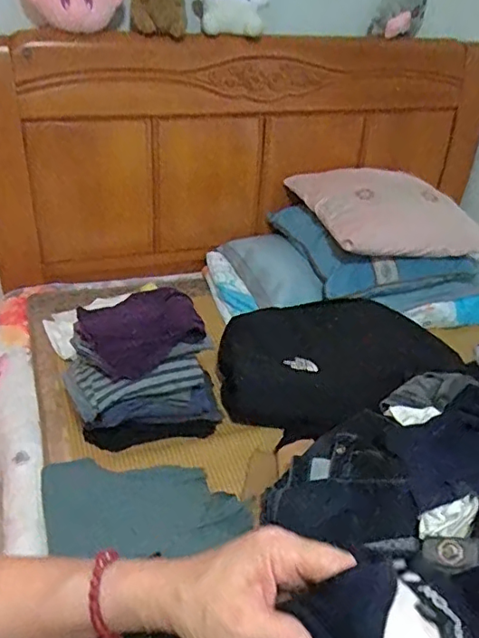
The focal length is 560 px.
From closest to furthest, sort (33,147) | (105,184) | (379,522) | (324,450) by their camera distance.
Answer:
(379,522)
(324,450)
(33,147)
(105,184)

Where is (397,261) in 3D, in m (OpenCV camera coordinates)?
(0.402, -0.147, 1.438)

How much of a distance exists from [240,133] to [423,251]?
1.945ft

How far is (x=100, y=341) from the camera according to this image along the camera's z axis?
1075 mm

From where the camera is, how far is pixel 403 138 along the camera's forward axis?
5.630ft

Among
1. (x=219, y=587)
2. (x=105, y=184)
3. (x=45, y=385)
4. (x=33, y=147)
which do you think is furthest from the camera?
(x=105, y=184)

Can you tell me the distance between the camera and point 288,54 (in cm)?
145.4

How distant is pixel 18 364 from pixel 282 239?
784 millimetres

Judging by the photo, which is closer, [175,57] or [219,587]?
[219,587]

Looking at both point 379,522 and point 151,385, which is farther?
point 151,385

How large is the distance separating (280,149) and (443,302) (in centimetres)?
63.3

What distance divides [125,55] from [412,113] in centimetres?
85.1

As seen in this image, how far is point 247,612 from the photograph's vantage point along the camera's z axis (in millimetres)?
277

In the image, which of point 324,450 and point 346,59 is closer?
point 324,450

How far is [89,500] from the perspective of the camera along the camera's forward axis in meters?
1.040

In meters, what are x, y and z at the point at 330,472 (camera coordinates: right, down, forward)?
(0.160, 0.272, 0.988)

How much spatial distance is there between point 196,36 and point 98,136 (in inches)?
13.76

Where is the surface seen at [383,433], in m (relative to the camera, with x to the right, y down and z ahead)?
(0.252, 0.202, 0.984)

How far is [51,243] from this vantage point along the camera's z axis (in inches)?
66.09

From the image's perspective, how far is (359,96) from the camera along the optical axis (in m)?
1.590

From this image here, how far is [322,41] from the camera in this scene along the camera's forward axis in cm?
145.8

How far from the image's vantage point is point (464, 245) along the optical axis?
58.15 inches

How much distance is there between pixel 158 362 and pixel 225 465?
268 millimetres
